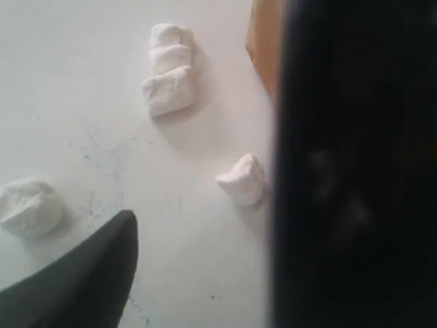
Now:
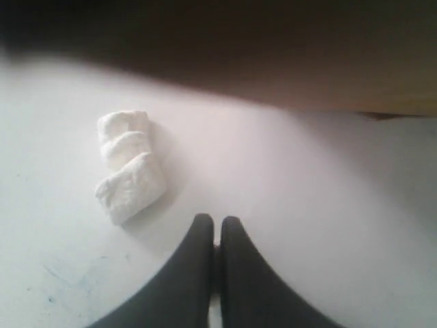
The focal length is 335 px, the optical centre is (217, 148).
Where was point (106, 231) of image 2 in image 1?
[140, 119]
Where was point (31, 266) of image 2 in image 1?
[74, 126]
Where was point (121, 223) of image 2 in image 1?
[153, 116]
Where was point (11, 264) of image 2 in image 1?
[58, 119]
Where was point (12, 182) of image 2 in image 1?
[68, 53]
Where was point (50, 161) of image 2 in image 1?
[104, 46]
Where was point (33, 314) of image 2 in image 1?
[70, 162]
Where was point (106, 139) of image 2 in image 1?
[158, 44]
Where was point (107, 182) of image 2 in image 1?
[154, 79]
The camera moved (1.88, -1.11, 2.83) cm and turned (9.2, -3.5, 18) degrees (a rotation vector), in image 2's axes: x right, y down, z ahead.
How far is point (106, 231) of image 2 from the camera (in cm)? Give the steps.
In image 1: (140, 119)
Lens distortion: small
Without the rotation = (140, 119) rotated by (-9.2, 3.5, -18) degrees = (164, 194)
Shift in x = 164 - 106 = 58 px
Pixels from centre = 164 - 217 = -53 px
Depth = (focal length * move right - pixels from centre * move ahead) / shift = (335 * 1.88 - (-53) * 2.83) / 58 = (629.8 - (-149.99)) / 58 = 779.79 / 58 = 13.4 cm
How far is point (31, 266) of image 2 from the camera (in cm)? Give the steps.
In image 1: (74, 126)
Lens distortion: small
Without the rotation = (74, 126) rotated by (-9.2, 3.5, -18) degrees = (104, 221)
Shift in x = 104 - 31 = 73 px
Pixels from centre = 104 - 217 = -113 px
Depth = (focal length * move right - pixels from centre * move ahead) / shift = (335 * 1.88 - (-113) * 2.83) / 73 = (629.8 - (-319.79)) / 73 = 949.59 / 73 = 13.0 cm
